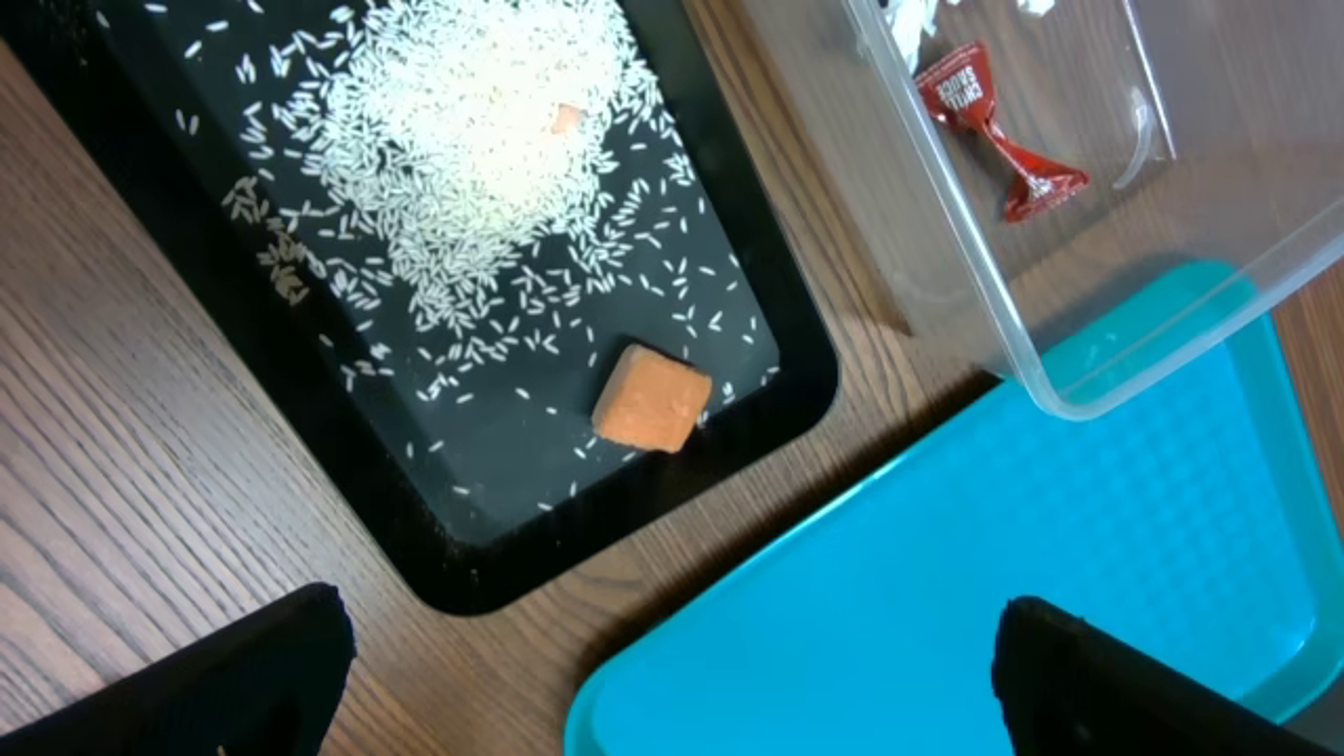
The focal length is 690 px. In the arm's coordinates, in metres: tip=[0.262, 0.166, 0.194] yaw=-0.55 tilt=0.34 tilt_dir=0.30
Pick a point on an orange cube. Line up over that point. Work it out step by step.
Orange cube: pixel (656, 395)
Spot straight below the gripper: (564, 365)
Error right in the image ≈ 0.035 m
Error up in the image ≈ -0.009 m
Image right, in the arm's axes = (cos(yaw), sin(yaw)) = (cos(-0.55), sin(-0.55)) = (0.853, -0.523)
Image up, in the arm's axes = (-sin(yaw), cos(yaw)) = (0.523, 0.853)
Move = error right × image right + error up × image up = 0.035 × (0.853, -0.523) + (-0.009) × (0.523, 0.853) = (0.025, -0.026) m
Target = tip + move = (0.262, 0.166) + (0.025, -0.026) = (0.287, 0.140) m
Length of the move = √(0.025² + (-0.026)²) = 0.036 m
Already lined up (within 0.02 m)? 0.036 ≥ 0.02, so no
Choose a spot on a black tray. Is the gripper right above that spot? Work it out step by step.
Black tray: pixel (484, 526)
Spot straight below the gripper: (564, 365)
Error right in the image ≈ -0.036 m
Error up in the image ≈ -0.070 m
Image right, in the arm's axes = (cos(yaw), sin(yaw)) = (cos(-0.55), sin(-0.55)) = (0.853, -0.523)
Image up, in the arm's axes = (-sin(yaw), cos(yaw)) = (0.523, 0.853)
Move = error right × image right + error up × image up = -0.036 × (0.853, -0.523) + (-0.070) × (0.523, 0.853) = (-0.067, -0.041) m
Target = tip + move = (0.262, 0.166) + (-0.067, -0.041) = (0.195, 0.125) m
Length of the move = √((-0.067)² + (-0.041)²) = 0.079 m
Lined up (within 0.02 m)? 0.079 ≥ 0.02, so no
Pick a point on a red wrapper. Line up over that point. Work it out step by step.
Red wrapper: pixel (954, 85)
Spot straight below the gripper: (564, 365)
Error right in the image ≈ 0.158 m
Error up in the image ≈ 0.116 m
Image right, in the arm's axes = (cos(yaw), sin(yaw)) = (cos(-0.55), sin(-0.55)) = (0.853, -0.523)
Image up, in the arm's axes = (-sin(yaw), cos(yaw)) = (0.523, 0.853)
Move = error right × image right + error up × image up = 0.158 × (0.853, -0.523) + 0.116 × (0.523, 0.853) = (0.195, 0.016) m
Target = tip + move = (0.262, 0.166) + (0.195, 0.016) = (0.457, 0.182) m
Length of the move = √(0.195² + 0.016²) = 0.196 m
Already lined up (within 0.02 m)? 0.196 ≥ 0.02, so no
